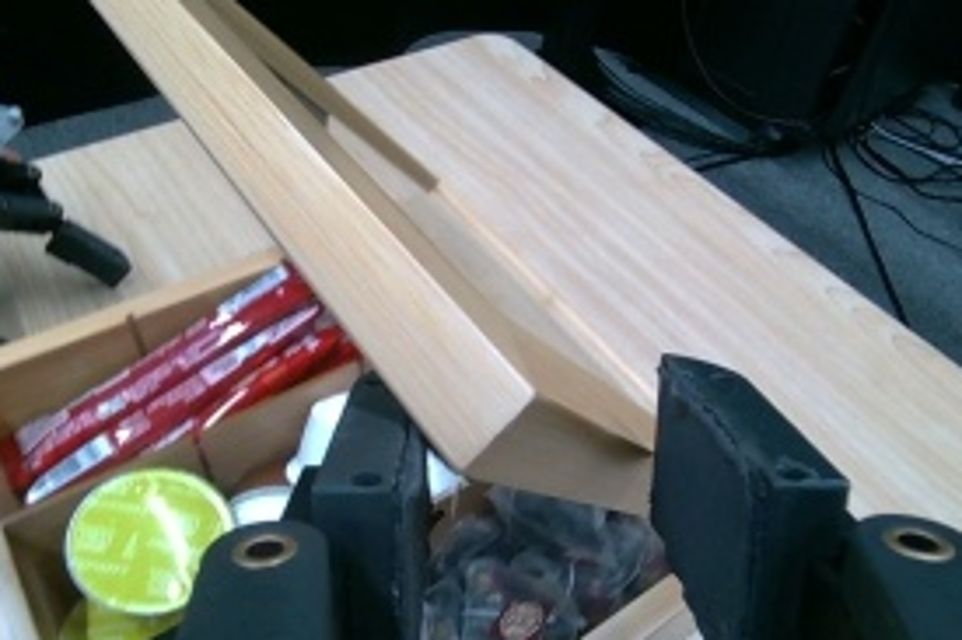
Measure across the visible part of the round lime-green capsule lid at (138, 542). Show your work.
True size ≈ 4.9 cm
Edge pixels: (104, 602), (180, 472)
Size in the image = sqrt((180 - 104)^2 + (602 - 472)^2) = 151 px
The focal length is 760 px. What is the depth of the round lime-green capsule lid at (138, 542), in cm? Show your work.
Distance from the camera = focal length * true size / size in the image = 760 * 4.9 / 151 = 24.7 cm
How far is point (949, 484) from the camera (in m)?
0.38
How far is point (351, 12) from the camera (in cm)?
138.1
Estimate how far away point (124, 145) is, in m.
0.50
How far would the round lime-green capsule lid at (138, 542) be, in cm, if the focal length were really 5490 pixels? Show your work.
Distance from the camera = focal length * true size / size in the image = 5490 * 4.9 / 151 = 178.2 cm
